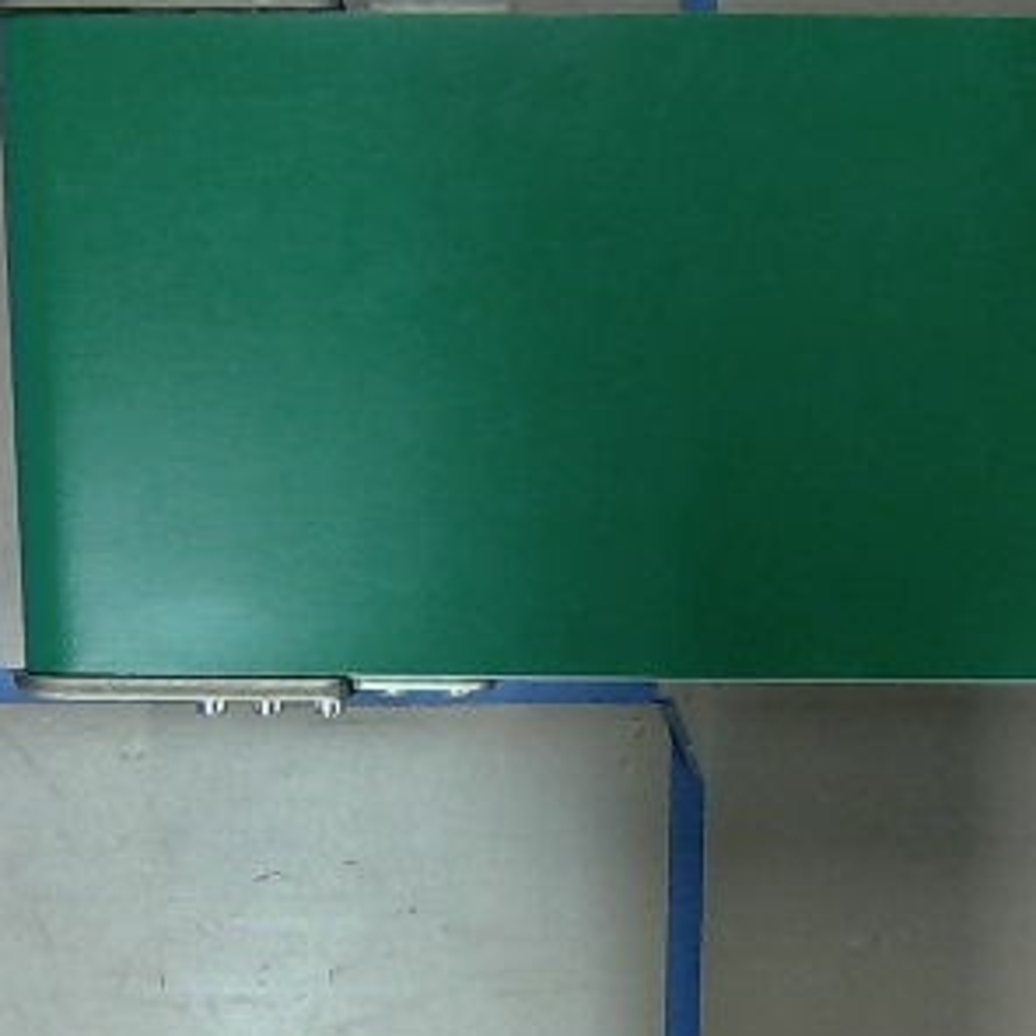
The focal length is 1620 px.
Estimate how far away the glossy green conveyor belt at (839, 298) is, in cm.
36.9
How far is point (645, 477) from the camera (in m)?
0.382
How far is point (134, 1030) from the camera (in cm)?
47.4
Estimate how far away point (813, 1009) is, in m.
0.471
